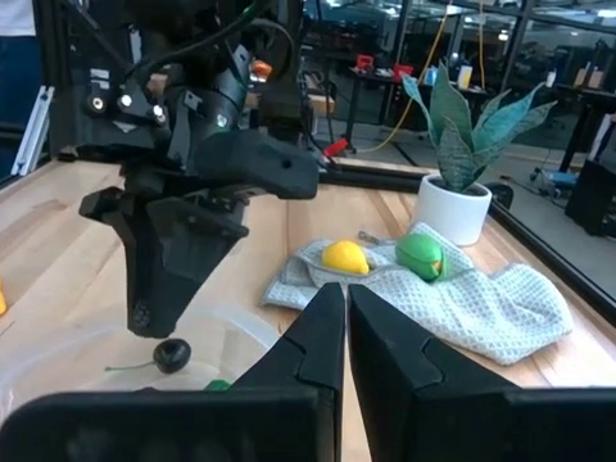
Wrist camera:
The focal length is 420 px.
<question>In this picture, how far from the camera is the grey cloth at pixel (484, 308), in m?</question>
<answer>Approx. 0.403 m</answer>
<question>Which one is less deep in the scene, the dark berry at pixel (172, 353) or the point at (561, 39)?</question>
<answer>The dark berry at pixel (172, 353)</answer>
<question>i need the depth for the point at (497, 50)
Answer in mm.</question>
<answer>Approx. 4334 mm</answer>
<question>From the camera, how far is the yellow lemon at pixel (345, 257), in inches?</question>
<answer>Approx. 16.9 in</answer>
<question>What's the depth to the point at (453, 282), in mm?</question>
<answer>Approx. 435 mm</answer>
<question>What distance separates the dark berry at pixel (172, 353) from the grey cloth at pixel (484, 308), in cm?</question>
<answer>Approx. 28.8 cm</answer>
